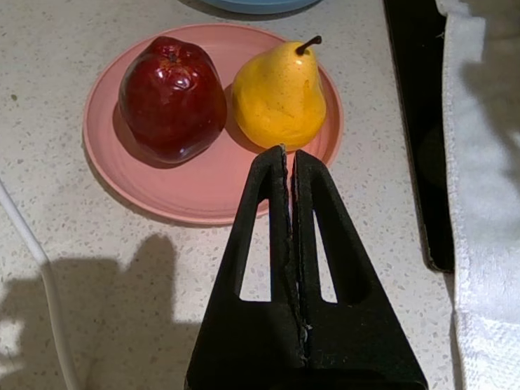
- Which is closest to the camera between the pink plate and the red apple?
- the red apple
- Any idea how wide the red apple is? Report lengths in m.
- 0.068 m
- Tell me the distance between the camera and the yellow fruit. Report lengths in m.
- 0.306 m
- How far from the red apple at (x=173, y=111) is the pink plate at (x=189, y=192)? Report lengths in m.
- 0.068 m
